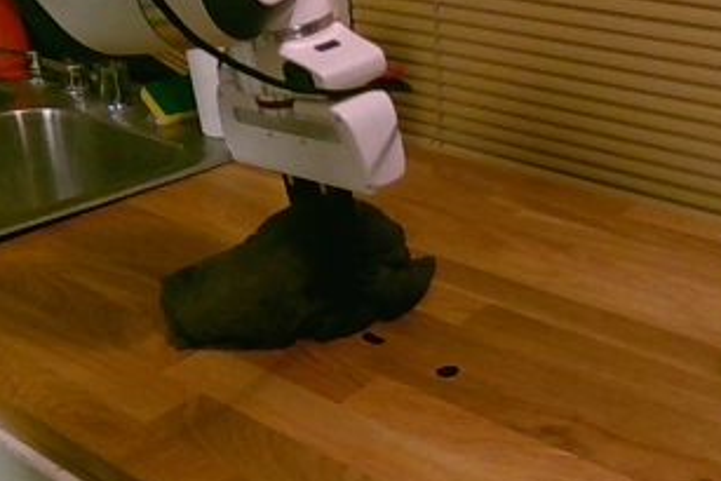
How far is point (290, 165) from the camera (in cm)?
76.4
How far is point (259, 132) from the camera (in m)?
0.774
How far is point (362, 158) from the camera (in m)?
0.687
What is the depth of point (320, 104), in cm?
68.0
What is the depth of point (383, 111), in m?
0.692
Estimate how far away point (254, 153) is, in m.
0.794
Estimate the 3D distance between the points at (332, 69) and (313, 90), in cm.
2.0
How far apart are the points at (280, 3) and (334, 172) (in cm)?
14.5
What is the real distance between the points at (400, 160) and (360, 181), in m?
0.035
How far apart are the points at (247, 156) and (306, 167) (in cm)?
8.5
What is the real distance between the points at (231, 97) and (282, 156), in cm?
7.0
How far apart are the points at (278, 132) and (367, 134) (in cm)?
10.9
